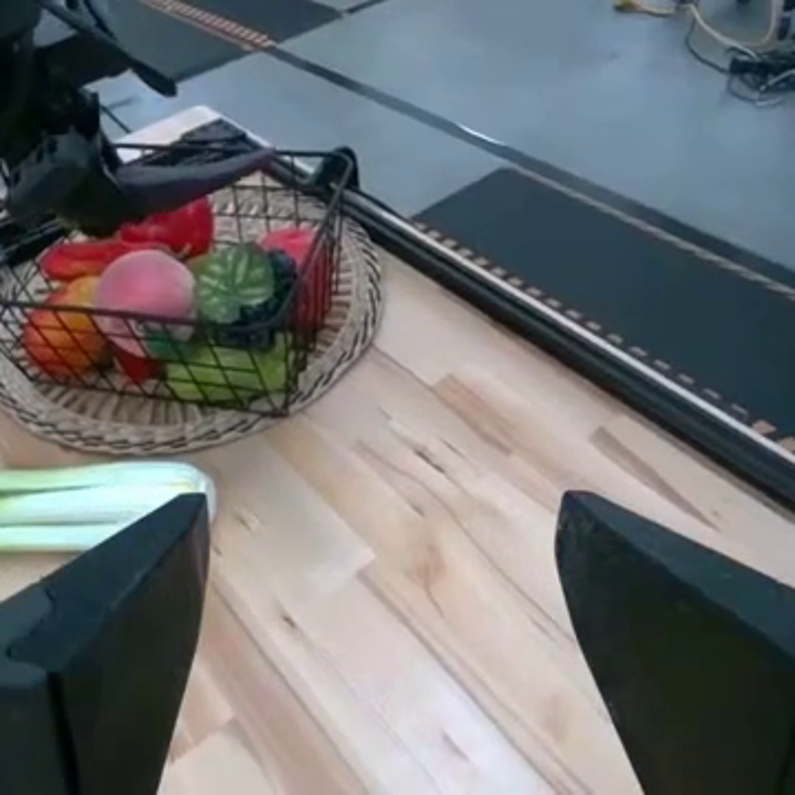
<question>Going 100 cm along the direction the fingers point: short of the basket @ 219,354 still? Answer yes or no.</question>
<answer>No</answer>
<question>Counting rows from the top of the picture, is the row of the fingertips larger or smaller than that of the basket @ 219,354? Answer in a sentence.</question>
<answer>The row number is larger for the fingertips.</answer>
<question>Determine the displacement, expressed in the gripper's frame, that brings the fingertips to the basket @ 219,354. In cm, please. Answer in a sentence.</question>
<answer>It's 8.5 cm to the left, 9.6 cm down and 39.8 cm forward in the gripper's frame.</answer>
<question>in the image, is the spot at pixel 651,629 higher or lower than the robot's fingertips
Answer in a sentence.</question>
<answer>In the image, the spot at pixel 651,629 appears lower than the robot's fingertips.</answer>
